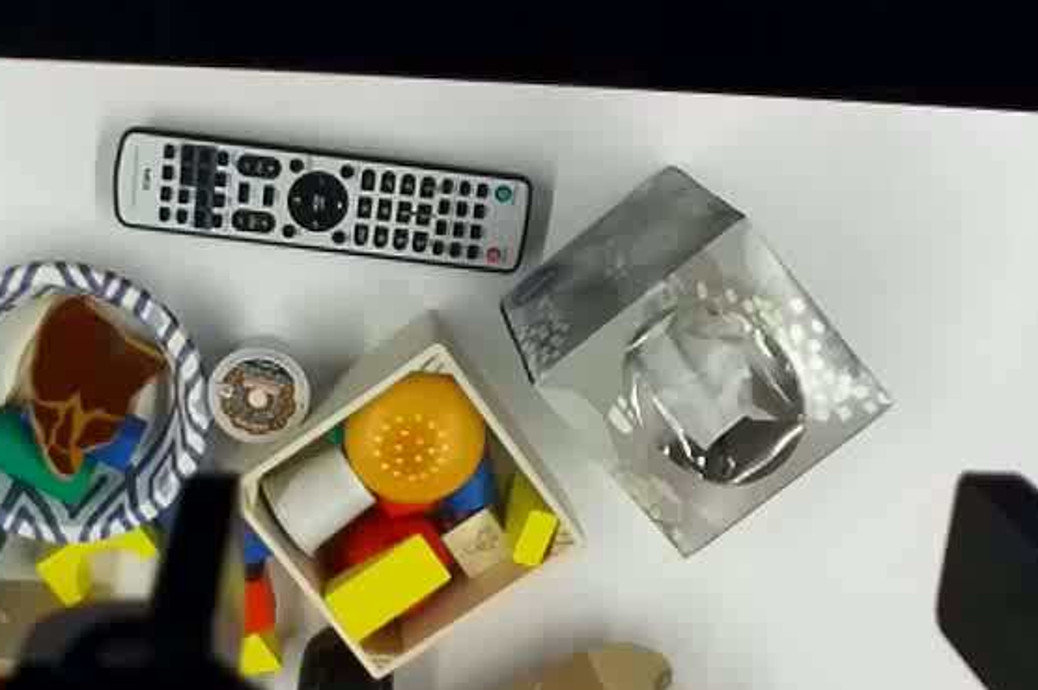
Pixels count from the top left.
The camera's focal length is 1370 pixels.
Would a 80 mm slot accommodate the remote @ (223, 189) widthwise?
Yes.
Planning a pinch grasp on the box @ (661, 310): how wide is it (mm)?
112
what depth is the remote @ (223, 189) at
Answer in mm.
675
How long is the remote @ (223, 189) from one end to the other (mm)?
207
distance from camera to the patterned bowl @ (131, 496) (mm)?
700
